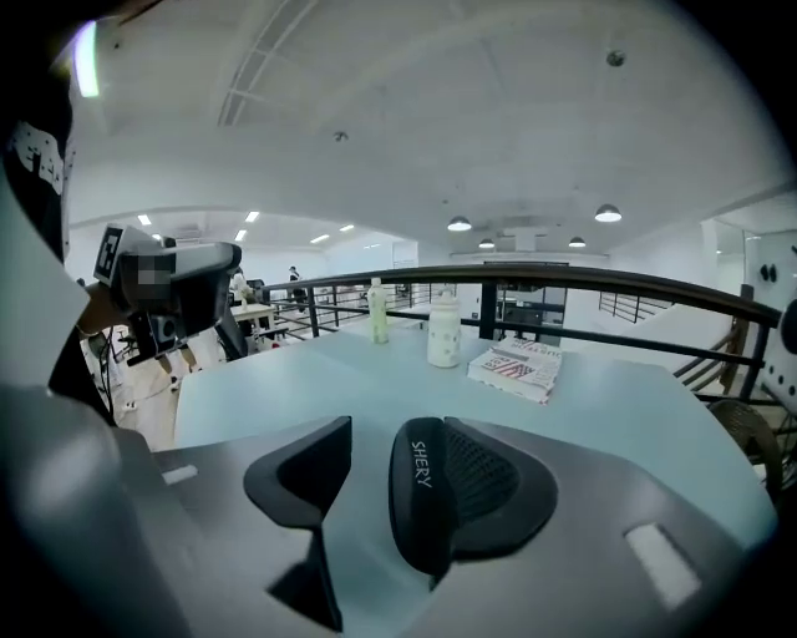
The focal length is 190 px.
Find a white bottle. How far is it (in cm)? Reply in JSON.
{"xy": [443, 329], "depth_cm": 42.5}
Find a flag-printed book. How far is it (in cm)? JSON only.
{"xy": [516, 365], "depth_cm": 35.5}
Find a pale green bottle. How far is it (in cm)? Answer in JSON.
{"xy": [377, 312], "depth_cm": 62.5}
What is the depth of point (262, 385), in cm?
37.6
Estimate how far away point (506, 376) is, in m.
0.32
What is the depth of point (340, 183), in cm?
298.5
